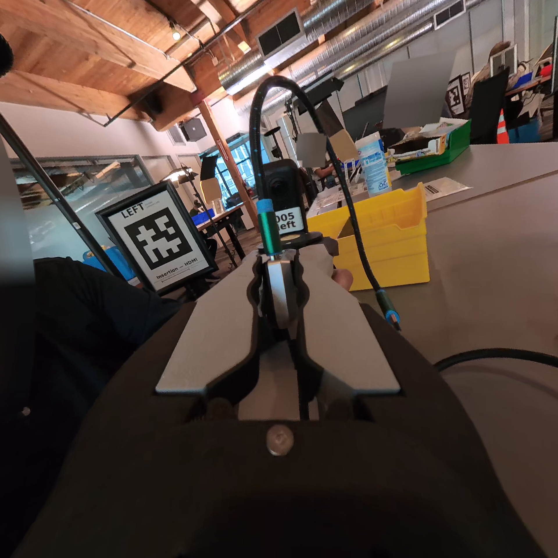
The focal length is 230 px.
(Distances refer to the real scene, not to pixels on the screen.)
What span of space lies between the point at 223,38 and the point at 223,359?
18.763ft

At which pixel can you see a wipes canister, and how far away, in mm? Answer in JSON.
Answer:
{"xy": [373, 163], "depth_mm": 841}

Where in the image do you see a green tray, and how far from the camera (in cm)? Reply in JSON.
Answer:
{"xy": [434, 154], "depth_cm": 82.9}

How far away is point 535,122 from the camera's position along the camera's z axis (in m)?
2.899

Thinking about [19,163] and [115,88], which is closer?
[19,163]

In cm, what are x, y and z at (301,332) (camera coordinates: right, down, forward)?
(0.8, 1.9, 8.1)

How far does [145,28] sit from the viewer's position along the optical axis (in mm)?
3251

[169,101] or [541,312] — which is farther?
[169,101]

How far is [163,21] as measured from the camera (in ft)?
10.692

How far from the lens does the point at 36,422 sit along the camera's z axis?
0.283m

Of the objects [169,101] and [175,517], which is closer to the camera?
[175,517]

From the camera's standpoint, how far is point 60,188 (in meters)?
3.460

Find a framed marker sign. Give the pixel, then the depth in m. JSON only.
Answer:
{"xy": [157, 238], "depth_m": 0.739}

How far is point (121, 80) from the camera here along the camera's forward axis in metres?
4.019

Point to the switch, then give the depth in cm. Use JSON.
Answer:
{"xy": [277, 296], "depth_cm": 12.4}

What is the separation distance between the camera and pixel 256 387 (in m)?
0.300

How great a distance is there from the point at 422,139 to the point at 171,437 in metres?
1.120

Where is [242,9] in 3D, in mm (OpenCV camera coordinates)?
(-575, -4291, 3723)

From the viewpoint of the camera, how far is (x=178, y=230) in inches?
29.14

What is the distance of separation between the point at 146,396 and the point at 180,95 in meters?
6.253

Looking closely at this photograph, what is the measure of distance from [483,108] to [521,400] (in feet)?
7.443

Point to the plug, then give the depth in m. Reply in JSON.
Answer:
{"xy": [268, 232], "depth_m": 0.127}
